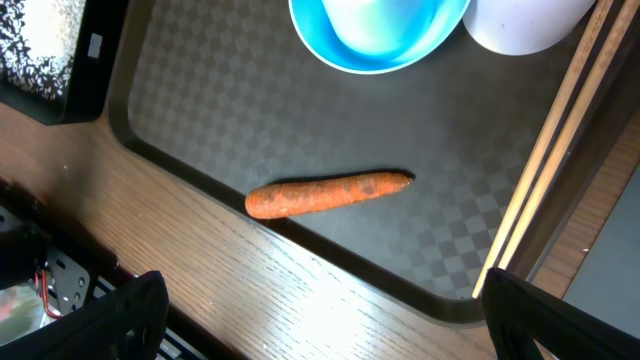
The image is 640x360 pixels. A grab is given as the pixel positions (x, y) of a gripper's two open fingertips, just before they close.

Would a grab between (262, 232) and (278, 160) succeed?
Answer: Yes

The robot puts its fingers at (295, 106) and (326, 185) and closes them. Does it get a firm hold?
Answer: No

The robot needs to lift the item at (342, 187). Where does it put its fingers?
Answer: [[323, 165], [333, 219]]

